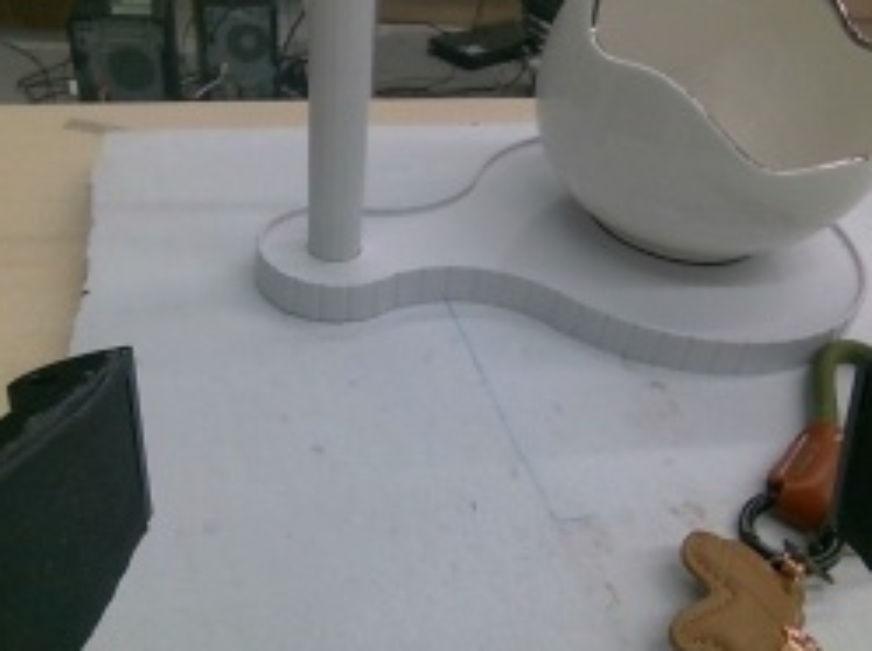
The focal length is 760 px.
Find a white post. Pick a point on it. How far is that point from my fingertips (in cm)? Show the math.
Where the fingertips would meet: at (478, 393), depth ≈ 11.4 cm
White post: at (344, 176), depth ≈ 26.4 cm
Forward = object depth - fingertip depth = 26.4 - 11.4 = 15.0 cm
Right of the fingertips ≈ -3.3 cm
Down from the fingertips ≈ -6.5 cm
Straight-line distance = sqrt(forward^2 + right^2 + down^2) = sqrt(15.0^2 + (-3.3)^2 + (-6.5)^2) = 16.7 cm
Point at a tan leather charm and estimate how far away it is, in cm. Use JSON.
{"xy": [737, 628], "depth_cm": 18.5}
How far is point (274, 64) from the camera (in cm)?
169.1
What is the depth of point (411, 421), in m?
0.24
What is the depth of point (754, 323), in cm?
28.2
